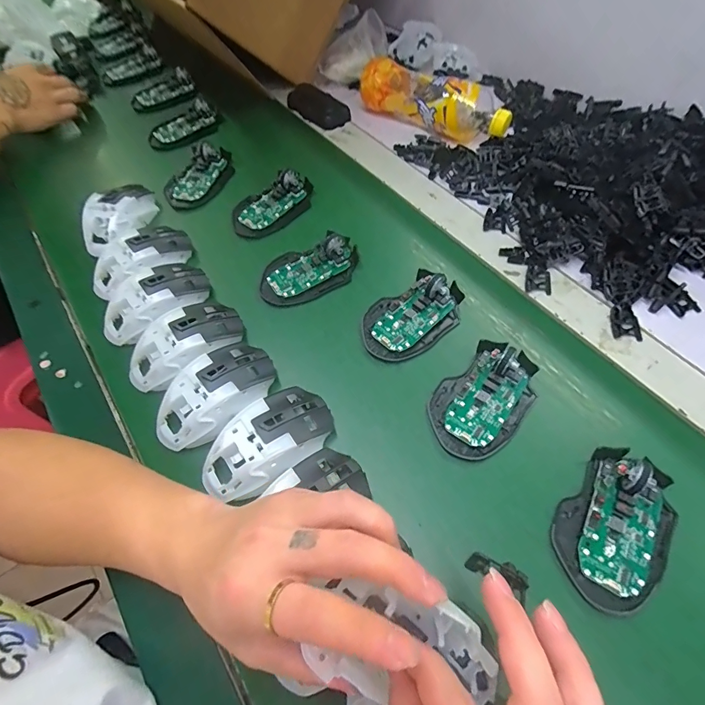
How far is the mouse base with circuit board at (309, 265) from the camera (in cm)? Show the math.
Opposite edges: (261, 296), (356, 247)
Real size ≈ 12.0 cm
Size in the image = √((356 - 261)² + (296 - 247)²) = 107 px
Focal length ≈ 400 px
Depth = focal length × real size / size in the image = 400 × 12.0 / 107 = 44.9 cm
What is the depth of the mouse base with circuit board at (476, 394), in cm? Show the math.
Opposite edges: (526, 355), (440, 445)
Real size ≈ 11.0 cm
Size in the image = √((526 - 440)² + (445 - 355)²) = 124 px
Depth = focal length × real size / size in the image = 400 × 11.0 / 124 = 35.5 cm
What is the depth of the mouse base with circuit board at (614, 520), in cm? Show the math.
Opposite edges: (613, 447), (613, 615)
Real size ≈ 12.4 cm
Size in the image = 615 - 447 = 168 px
Depth = focal length × real size / size in the image = 400 × 12.4 / 168 = 29.5 cm
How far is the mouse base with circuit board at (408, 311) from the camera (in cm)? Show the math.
Opposite edges: (367, 351), (457, 285)
Real size ≈ 11.4 cm
Size in the image = √((457 - 367)² + (351 - 285)²) = 112 px
Depth = focal length × real size / size in the image = 400 × 11.4 / 112 = 40.7 cm
